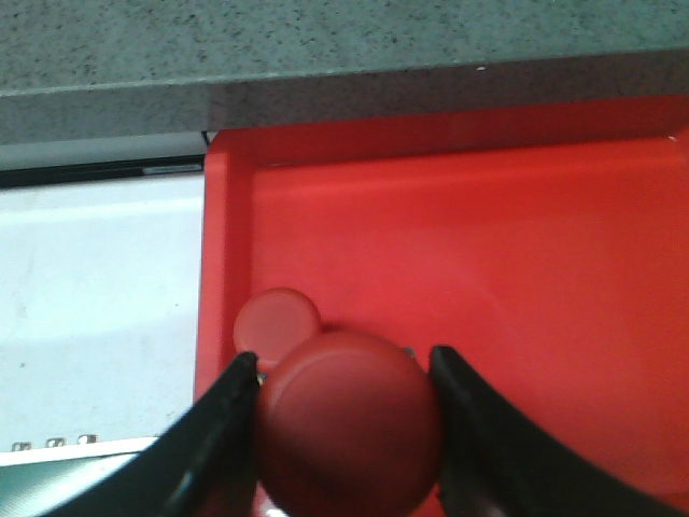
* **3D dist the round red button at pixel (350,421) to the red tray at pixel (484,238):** 25.3 cm
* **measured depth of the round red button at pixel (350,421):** 9.2 cm
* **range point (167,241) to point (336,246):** 10.7 cm
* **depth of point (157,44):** 27.8 cm
